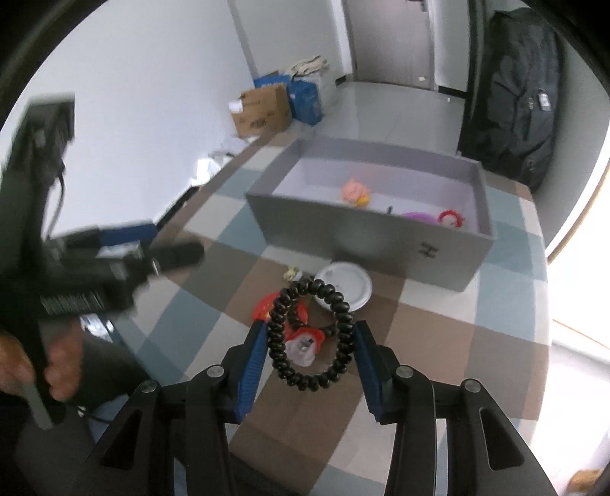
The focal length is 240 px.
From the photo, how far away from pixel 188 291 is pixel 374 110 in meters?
1.669

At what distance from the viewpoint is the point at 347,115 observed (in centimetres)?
132.2

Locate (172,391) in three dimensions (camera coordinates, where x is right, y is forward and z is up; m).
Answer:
(-0.050, 0.065, -0.046)

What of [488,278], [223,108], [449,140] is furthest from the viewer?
[449,140]

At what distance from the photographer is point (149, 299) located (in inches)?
8.12

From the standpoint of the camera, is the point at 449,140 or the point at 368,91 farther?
the point at 368,91

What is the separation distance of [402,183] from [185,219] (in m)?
0.259

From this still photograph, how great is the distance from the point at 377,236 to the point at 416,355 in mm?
85

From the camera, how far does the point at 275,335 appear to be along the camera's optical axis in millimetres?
113

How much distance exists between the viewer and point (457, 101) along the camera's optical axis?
1417 mm

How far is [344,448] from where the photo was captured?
0.113 m

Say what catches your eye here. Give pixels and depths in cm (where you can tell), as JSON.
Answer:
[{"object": "grey box", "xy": [366, 237], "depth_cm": 15.6}, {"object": "red round badge", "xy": [263, 307]}, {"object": "pink toy", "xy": [355, 193], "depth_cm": 21.4}, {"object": "checkered table", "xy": [419, 343], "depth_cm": 14.4}, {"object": "small yellow-white clip", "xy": [292, 273], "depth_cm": 18.8}, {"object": "black beaded bracelet", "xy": [310, 336]}]

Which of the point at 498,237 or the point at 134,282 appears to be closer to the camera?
the point at 134,282

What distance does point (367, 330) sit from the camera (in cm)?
10.3

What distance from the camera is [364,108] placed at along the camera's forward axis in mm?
1375

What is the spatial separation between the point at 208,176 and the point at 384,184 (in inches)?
39.61

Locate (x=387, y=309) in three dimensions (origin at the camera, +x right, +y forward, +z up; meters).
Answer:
(0.056, 0.164, -0.032)

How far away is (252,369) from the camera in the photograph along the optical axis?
0.084 meters
